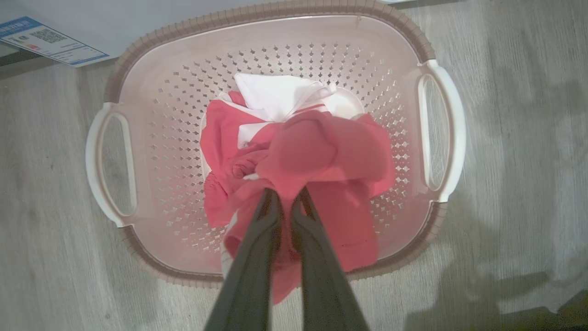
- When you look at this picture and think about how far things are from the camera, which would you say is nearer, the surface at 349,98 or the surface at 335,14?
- the surface at 335,14
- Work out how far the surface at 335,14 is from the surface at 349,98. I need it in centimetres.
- 12 centimetres
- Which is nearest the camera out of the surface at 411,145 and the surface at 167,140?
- the surface at 411,145
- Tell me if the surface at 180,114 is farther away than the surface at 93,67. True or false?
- false
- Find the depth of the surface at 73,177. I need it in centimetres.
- 41 centimetres
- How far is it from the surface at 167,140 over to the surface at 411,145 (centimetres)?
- 31 centimetres
